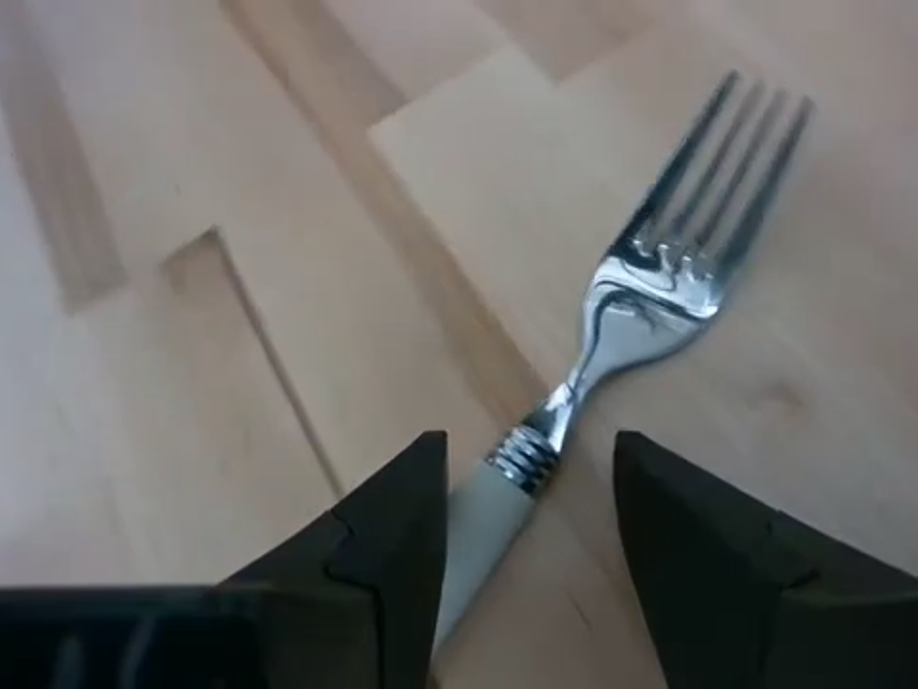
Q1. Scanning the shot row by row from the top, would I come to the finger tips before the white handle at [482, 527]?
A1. Yes.

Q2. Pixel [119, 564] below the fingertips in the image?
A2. Yes.

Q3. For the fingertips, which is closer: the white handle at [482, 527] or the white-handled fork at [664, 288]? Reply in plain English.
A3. Between the white handle at [482, 527] and the white-handled fork at [664, 288], the closer to the fingers is the white handle.

